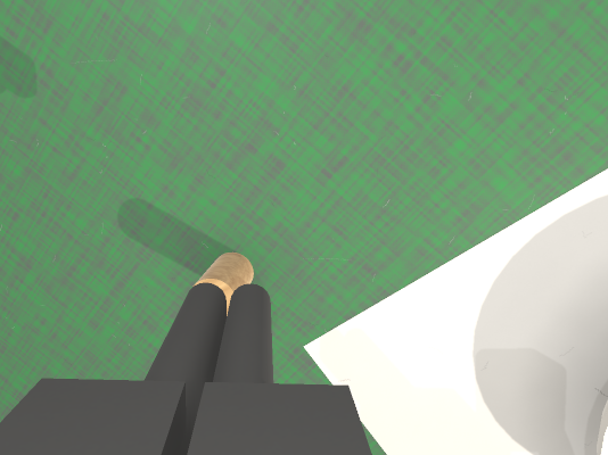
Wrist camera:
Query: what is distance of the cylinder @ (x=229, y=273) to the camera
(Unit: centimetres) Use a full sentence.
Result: The scene depth at the cylinder @ (x=229, y=273) is 20.6 cm.
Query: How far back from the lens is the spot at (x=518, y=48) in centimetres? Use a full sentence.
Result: The spot at (x=518, y=48) is at a depth of 20.2 cm.
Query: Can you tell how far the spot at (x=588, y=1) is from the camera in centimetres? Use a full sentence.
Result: The spot at (x=588, y=1) has a depth from the camera of 19.6 cm.
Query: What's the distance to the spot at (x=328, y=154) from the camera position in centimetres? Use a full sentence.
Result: The image puts the spot at (x=328, y=154) at a depth of 21.9 cm.
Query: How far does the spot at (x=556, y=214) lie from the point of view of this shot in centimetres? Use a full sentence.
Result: The distance between the lens and the spot at (x=556, y=214) is 21.8 cm.
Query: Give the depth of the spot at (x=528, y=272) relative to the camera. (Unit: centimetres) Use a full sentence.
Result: The spot at (x=528, y=272) is at a depth of 22.6 cm.
